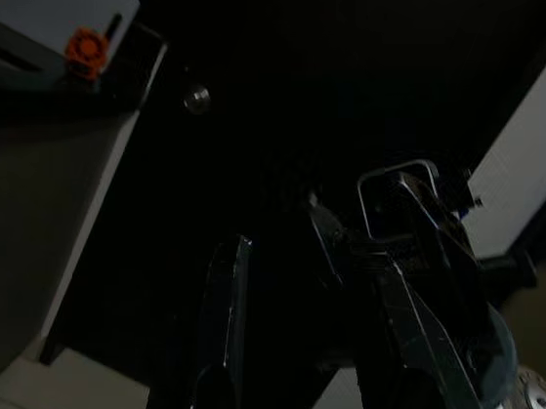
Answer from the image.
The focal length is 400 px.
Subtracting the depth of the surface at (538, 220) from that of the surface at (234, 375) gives -0.863 m.
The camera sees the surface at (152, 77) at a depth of 0.954 m.
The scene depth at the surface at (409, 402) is 0.068 m.
